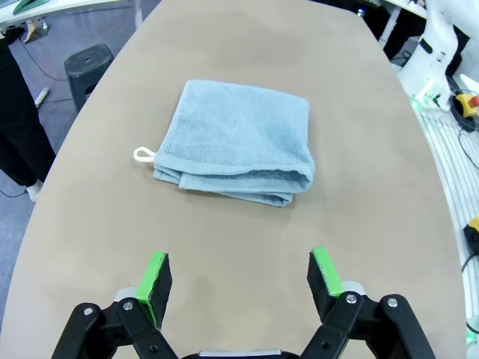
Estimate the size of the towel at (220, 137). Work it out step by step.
True size ≈ 18.8 cm
Edges: (169, 128), (310, 154)
Apparent size = √((310 - 169)² + (154 - 128)²) = 143 px
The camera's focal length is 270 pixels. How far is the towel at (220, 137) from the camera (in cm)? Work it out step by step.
Depth = focal length · true size / apparent size = 270 · 18.8 / 143 = 35.5 cm
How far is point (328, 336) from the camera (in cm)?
7.4
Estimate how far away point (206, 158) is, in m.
0.338
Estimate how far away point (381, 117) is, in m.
0.424
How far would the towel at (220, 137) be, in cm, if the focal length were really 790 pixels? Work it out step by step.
Depth = focal length · true size / apparent size = 790 · 18.8 / 143 = 103.9 cm
